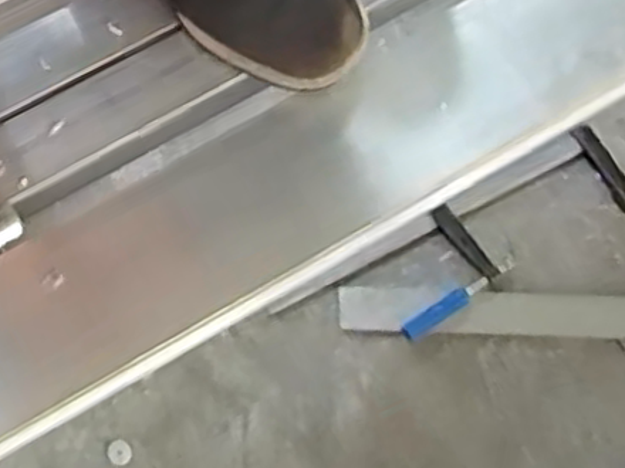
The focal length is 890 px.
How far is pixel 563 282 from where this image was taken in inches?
46.88

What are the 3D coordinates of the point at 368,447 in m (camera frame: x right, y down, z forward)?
(0.057, 0.250, 1.092)

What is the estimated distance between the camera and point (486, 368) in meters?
1.15

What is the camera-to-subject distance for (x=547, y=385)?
1.16 m

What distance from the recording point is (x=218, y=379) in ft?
3.55

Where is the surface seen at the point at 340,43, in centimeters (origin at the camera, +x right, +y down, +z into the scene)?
(1.4, -12.3, 57.6)

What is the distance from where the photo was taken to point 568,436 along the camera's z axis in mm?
1142

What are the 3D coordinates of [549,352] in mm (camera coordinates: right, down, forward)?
(275, 142, 1167)

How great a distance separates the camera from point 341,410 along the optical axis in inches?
43.22

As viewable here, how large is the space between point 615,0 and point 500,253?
541 millimetres

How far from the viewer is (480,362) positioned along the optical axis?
1.15 meters

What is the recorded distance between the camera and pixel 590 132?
124.1cm

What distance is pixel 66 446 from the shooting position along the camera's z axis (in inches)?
40.38
